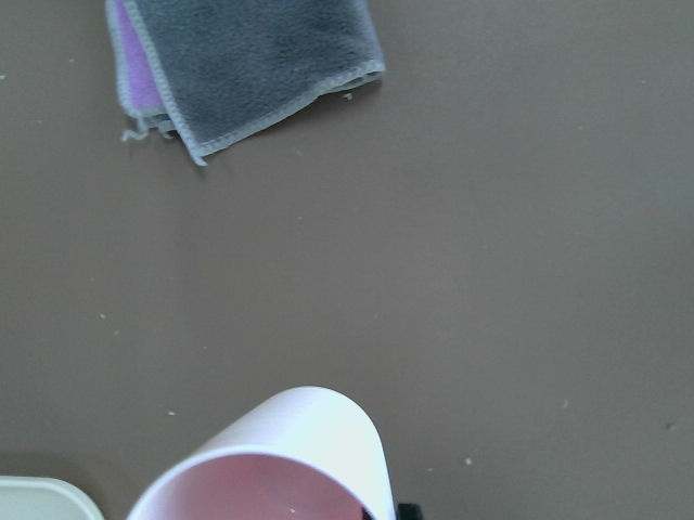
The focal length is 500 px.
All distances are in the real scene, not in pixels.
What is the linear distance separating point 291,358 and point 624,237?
171 mm

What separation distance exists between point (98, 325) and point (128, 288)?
0.086 ft

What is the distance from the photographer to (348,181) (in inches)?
9.80

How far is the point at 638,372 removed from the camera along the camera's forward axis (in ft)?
0.774

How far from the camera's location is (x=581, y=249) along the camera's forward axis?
0.237 metres

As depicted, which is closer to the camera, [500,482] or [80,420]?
[500,482]

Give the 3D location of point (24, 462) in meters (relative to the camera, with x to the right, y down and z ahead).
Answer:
(-0.177, 0.111, 0.272)

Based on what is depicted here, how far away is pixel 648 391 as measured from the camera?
0.235 m

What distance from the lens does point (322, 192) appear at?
25.0 centimetres

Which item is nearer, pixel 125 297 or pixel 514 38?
pixel 514 38

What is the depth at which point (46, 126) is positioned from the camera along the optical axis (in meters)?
0.266

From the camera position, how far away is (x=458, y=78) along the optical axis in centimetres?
24.2

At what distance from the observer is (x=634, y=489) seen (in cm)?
23.7

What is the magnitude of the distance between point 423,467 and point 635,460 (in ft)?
0.328

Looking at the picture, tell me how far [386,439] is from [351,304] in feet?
0.227

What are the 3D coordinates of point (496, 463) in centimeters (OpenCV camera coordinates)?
(7.2, 10.0, 24.4)

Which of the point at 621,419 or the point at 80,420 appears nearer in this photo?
the point at 621,419

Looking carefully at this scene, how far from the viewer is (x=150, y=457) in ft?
0.866

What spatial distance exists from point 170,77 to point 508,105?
16.5 centimetres

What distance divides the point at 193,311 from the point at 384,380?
4.10 inches

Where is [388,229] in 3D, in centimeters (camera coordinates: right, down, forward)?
(2.0, -1.4, 24.7)
